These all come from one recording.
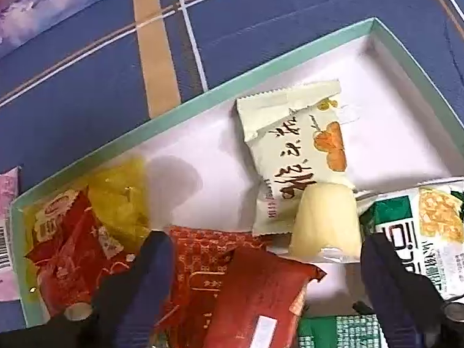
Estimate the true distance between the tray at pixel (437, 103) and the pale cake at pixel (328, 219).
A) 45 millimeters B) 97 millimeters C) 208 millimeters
B)
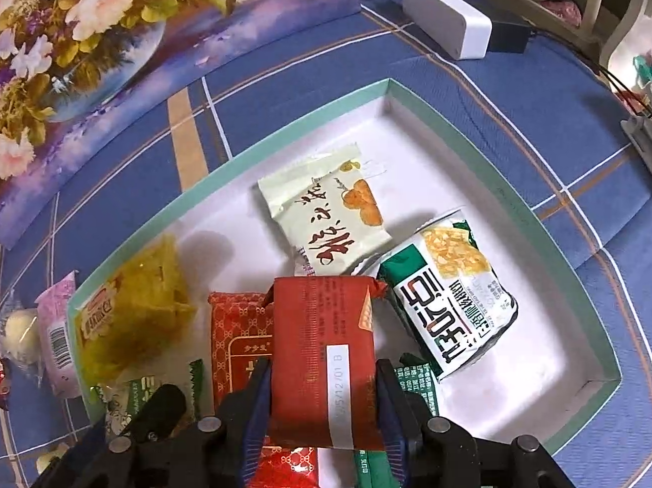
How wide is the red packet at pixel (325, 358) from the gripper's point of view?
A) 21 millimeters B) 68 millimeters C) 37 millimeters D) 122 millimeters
C)
